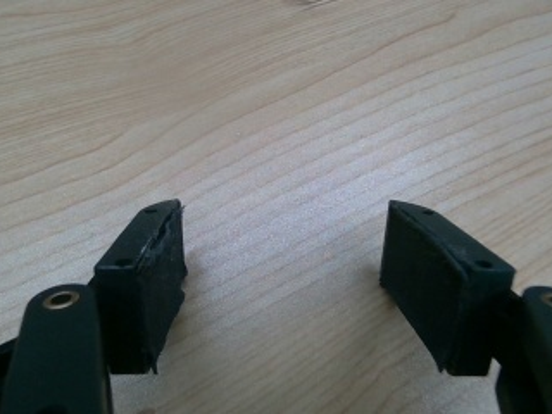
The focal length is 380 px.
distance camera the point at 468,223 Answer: 12.0cm
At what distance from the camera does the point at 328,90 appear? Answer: 14.7cm
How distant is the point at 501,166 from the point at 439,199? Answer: 2.8cm
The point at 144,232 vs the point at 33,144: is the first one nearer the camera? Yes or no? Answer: Yes
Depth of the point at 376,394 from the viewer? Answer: 9.4cm
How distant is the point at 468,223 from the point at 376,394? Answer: 6.0cm
